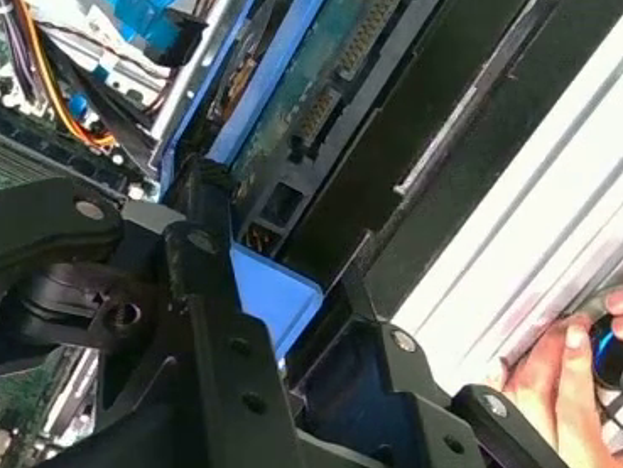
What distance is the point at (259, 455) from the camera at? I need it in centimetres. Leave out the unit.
7.2
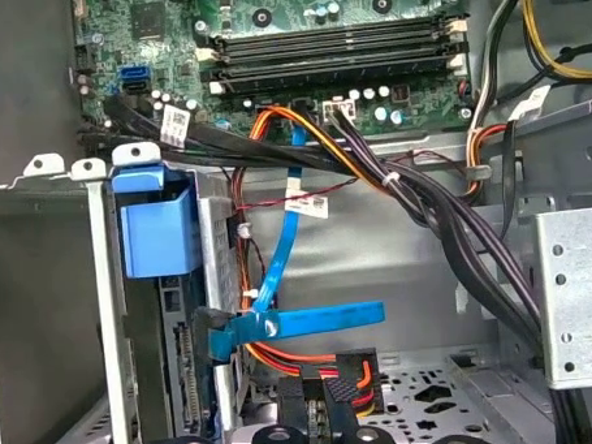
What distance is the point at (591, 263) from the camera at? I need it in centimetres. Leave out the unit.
17.6
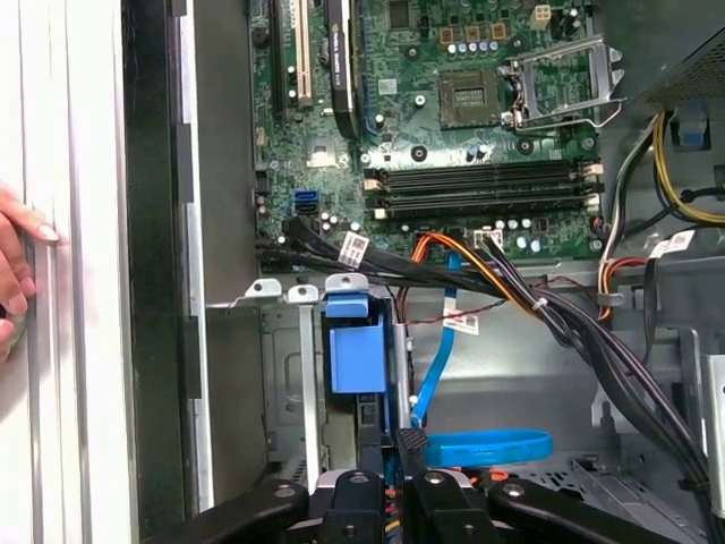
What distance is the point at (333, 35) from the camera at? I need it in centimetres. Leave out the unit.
25.8
